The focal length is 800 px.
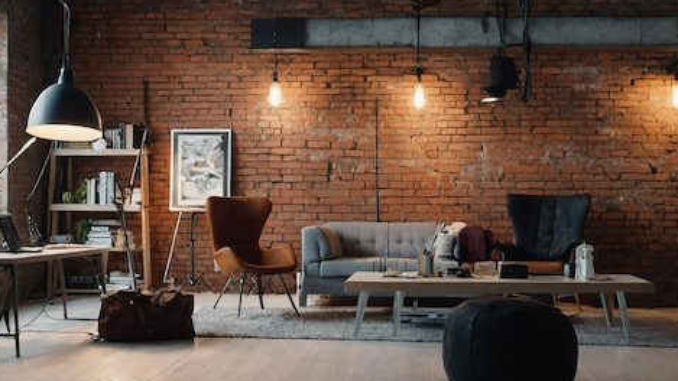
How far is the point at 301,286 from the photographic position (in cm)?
737

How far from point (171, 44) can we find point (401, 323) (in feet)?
13.7

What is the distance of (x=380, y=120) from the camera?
27.8ft

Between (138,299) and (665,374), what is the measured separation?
3.45 metres

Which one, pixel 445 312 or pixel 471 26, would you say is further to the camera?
pixel 471 26

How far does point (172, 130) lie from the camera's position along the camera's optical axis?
28.4 ft

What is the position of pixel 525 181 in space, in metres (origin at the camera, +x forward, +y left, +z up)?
(8.33, -1.94, 0.10)

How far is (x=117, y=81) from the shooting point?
8.76m

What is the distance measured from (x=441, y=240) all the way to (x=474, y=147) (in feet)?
4.53

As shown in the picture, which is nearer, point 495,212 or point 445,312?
point 445,312

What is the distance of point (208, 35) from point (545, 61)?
11.8 feet

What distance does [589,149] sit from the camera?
8284 millimetres

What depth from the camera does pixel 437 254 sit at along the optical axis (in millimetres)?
7376

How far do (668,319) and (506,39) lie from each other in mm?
3155

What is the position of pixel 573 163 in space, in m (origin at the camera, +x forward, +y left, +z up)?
(8.30, -2.42, 0.28)

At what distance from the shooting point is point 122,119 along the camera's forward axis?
8.75 m

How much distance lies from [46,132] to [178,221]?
8.61 feet

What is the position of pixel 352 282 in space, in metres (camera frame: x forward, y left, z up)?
(5.61, -0.09, -0.64)

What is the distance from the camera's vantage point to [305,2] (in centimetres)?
859

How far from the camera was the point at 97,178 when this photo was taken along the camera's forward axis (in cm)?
865

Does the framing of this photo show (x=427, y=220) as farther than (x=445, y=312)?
Yes
